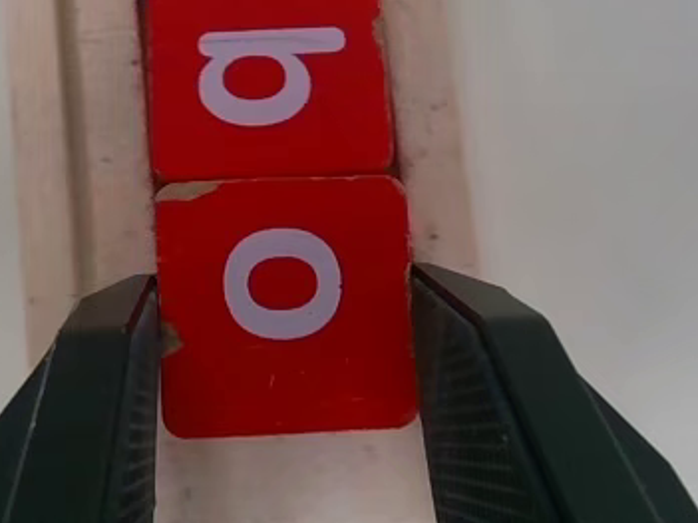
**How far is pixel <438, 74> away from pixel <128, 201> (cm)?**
4.8 cm

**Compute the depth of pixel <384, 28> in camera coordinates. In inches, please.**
4.5 in

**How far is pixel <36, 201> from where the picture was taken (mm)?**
104 mm

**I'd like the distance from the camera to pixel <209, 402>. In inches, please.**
3.6 in

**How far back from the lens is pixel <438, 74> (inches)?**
4.5 in

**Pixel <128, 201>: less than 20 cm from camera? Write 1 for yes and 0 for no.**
1

